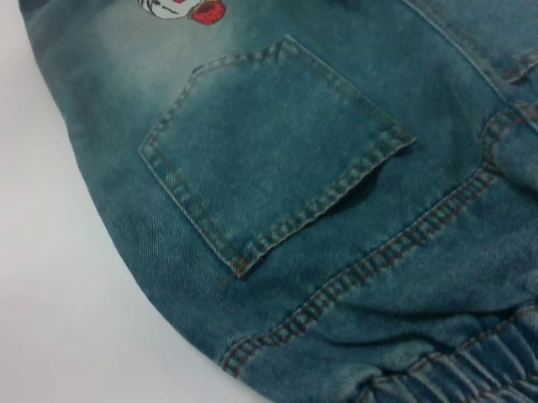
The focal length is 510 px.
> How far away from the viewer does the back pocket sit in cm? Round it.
29 centimetres
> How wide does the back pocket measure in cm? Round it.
13 centimetres
